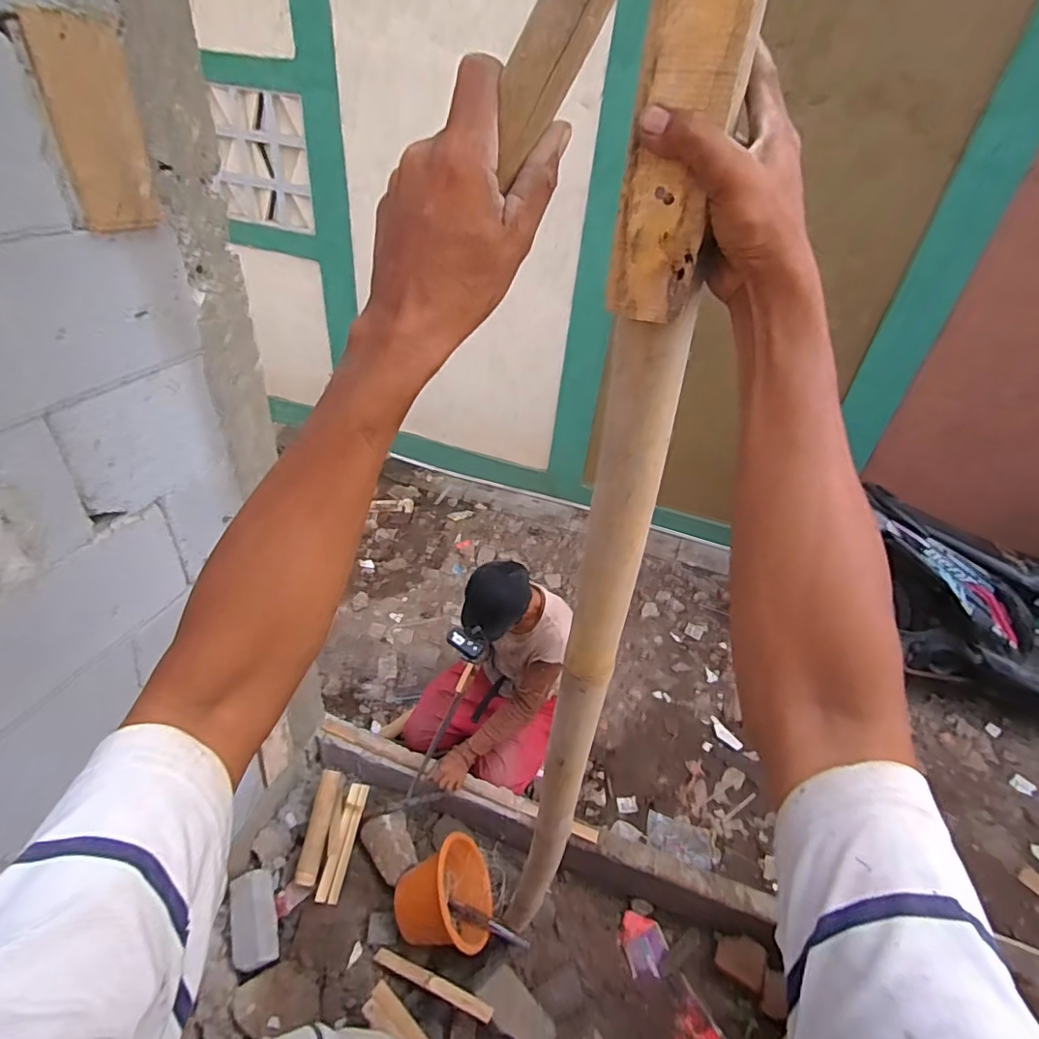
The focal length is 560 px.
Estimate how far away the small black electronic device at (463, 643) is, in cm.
149.2
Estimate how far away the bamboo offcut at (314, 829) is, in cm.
151.2
